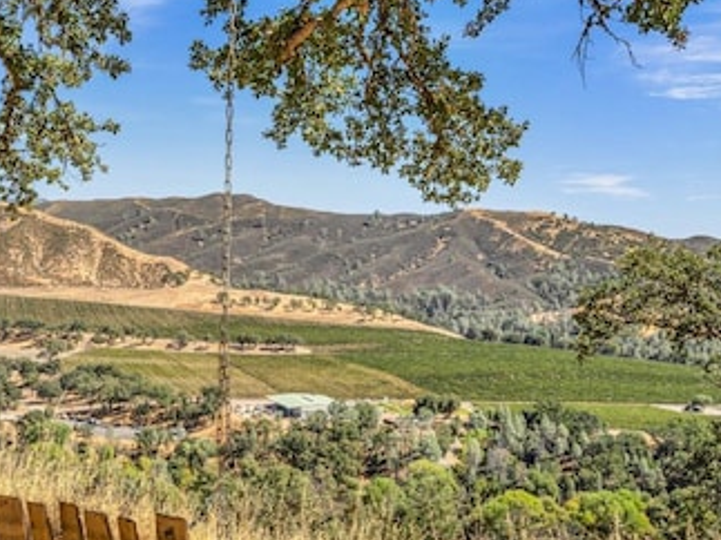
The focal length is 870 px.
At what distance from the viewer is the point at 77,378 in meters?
68.1

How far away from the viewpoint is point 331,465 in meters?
47.2

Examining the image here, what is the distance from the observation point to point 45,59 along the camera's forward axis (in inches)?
290

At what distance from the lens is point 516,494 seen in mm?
43800

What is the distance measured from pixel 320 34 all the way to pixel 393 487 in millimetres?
39108

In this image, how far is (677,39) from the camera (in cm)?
673

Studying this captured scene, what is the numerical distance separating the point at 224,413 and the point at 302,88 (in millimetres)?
5134

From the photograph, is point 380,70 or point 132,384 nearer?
point 380,70

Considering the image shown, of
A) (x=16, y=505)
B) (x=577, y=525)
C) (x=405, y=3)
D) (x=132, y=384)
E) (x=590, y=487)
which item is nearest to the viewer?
(x=16, y=505)

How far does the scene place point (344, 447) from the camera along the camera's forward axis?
167 feet

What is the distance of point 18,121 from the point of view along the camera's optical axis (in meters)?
7.76

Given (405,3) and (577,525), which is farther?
(577,525)

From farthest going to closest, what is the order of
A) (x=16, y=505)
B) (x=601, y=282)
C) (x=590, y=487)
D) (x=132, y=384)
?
(x=132, y=384) → (x=590, y=487) → (x=601, y=282) → (x=16, y=505)

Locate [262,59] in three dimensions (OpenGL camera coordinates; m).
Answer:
(-0.83, 1.75, -7.20)

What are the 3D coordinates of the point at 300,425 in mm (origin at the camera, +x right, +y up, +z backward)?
(-4201, -10557, -59178)

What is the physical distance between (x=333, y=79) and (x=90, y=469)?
446 cm

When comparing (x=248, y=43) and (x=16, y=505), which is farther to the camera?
(x=248, y=43)

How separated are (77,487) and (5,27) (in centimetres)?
412

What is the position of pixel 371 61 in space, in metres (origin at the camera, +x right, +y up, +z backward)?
(0.07, 1.84, -7.83)

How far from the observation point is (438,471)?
5274 centimetres

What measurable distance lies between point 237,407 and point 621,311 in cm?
6421

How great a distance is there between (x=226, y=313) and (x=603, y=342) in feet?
32.4

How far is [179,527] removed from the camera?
2.52 m
